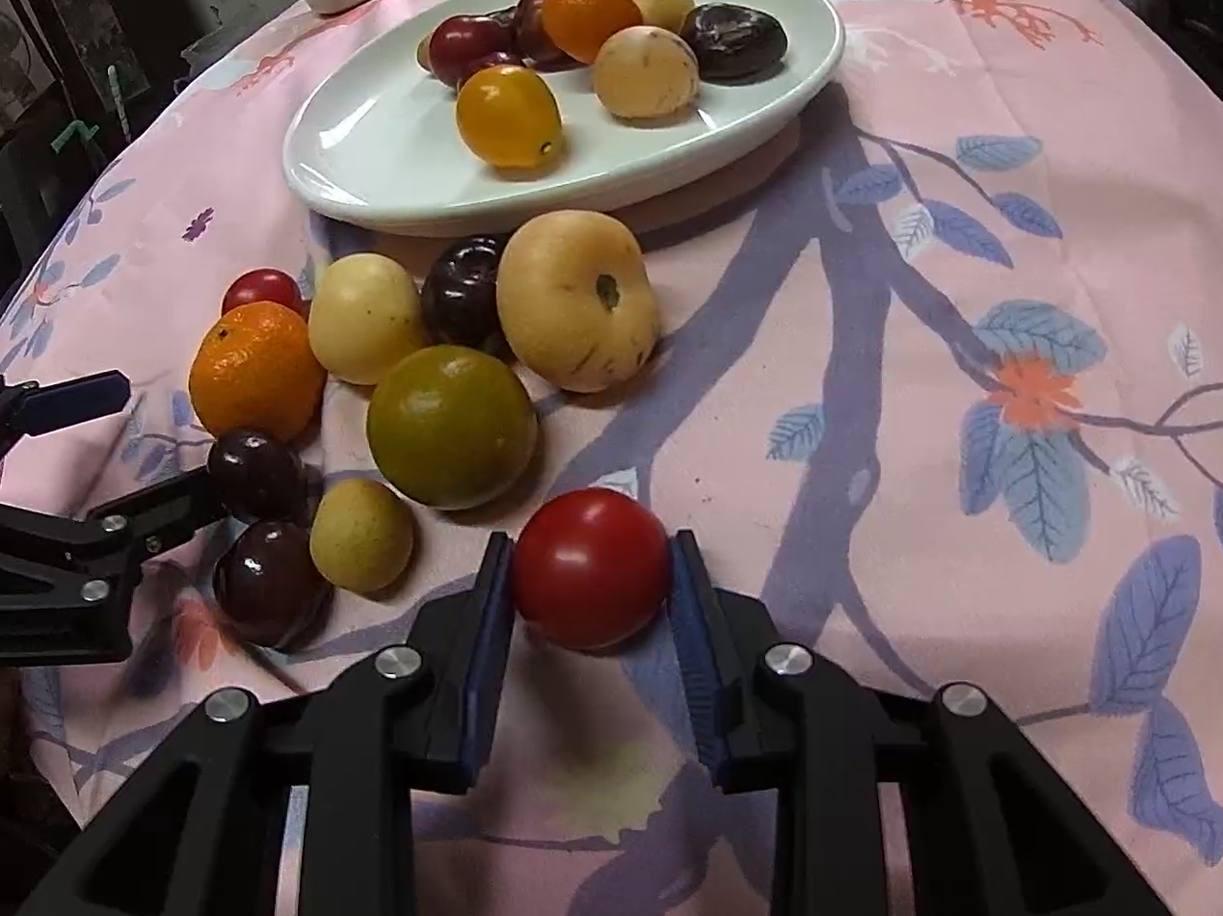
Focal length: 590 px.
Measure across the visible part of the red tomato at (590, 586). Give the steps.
True size ≈ 3.2 cm
Endpoints: (590, 488), (590, 649)
Apparent size = 649 − 488 = 161 px
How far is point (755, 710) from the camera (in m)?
0.070
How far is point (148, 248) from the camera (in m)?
0.287
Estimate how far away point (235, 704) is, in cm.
6.1
